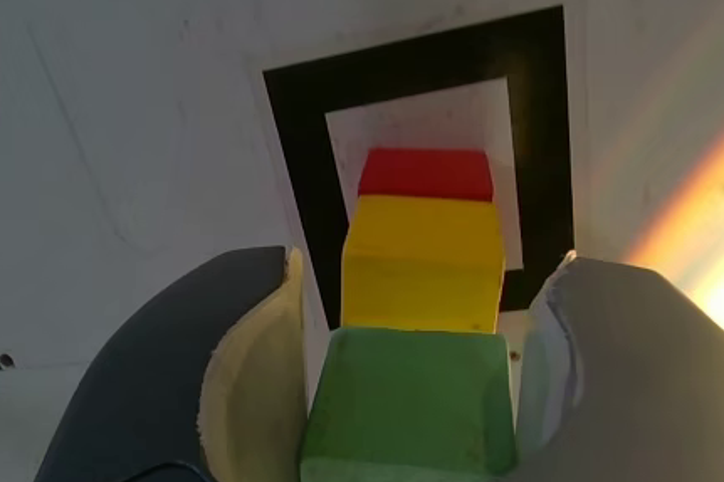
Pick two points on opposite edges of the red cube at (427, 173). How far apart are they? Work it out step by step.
True span ≈ 4.1 cm
Opposite edges: (364, 171), (491, 176)
Span in pixels = √((491 − 364)² + (176 − 171)²) = 127 px
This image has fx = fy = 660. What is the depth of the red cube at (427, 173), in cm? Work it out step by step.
Distance = focal length × true span ÷ span in pixels = 660 × 4.1 ÷ 127 = 21.3 cm
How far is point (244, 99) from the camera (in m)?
0.232
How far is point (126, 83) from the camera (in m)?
0.237
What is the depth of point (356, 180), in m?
0.241
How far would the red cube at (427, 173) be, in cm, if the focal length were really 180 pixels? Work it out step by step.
Distance = focal length × true span ÷ span in pixels = 180 × 4.1 ÷ 127 = 5.8 cm
